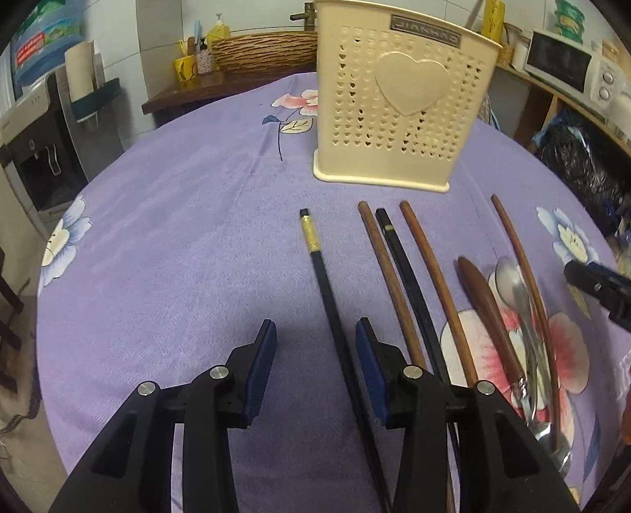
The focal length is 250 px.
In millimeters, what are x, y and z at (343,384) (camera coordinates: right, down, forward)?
(14, 62, 110)

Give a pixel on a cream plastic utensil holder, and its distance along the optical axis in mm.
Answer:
[401, 101], 150 mm

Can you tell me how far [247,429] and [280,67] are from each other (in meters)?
0.796

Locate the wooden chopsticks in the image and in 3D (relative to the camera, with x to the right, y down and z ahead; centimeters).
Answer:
(386,269), at (4.4, 0.8, 15.0)

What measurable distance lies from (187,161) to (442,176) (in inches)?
10.12

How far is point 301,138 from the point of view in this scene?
10.25 inches

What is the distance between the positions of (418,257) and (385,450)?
12.1 cm

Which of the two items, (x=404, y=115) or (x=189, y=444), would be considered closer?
(x=189, y=444)

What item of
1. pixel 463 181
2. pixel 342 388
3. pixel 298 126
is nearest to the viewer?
pixel 342 388

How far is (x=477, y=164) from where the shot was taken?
26.4 centimetres

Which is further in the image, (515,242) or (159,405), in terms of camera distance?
(515,242)

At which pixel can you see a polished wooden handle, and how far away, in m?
(487, 310), 0.127 m

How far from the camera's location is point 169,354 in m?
0.112

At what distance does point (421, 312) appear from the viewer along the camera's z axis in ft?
0.441

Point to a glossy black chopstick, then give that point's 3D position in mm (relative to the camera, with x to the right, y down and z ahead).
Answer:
[331, 298], at (9, 23, 139)

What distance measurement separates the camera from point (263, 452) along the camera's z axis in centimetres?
8.6

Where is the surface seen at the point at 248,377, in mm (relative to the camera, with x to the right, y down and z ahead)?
(-22, 39, 74)

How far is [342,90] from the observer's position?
0.487ft

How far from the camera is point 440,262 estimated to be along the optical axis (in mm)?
160

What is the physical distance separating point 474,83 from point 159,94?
0.878 metres

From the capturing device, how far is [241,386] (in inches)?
2.72
